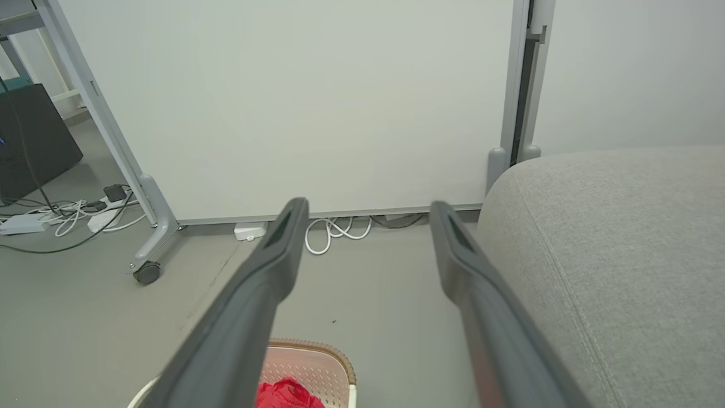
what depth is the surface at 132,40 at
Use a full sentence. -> The depth of the surface at 132,40 is 26.3 in.
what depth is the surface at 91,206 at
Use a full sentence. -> The depth of the surface at 91,206 is 48.4 in.
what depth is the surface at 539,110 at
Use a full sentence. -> The depth of the surface at 539,110 is 26.4 in.
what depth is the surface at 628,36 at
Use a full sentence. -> The depth of the surface at 628,36 is 22.2 in.
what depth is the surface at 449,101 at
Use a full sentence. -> The depth of the surface at 449,101 is 26.8 in.
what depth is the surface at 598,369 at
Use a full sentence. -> The depth of the surface at 598,369 is 8.6 in.
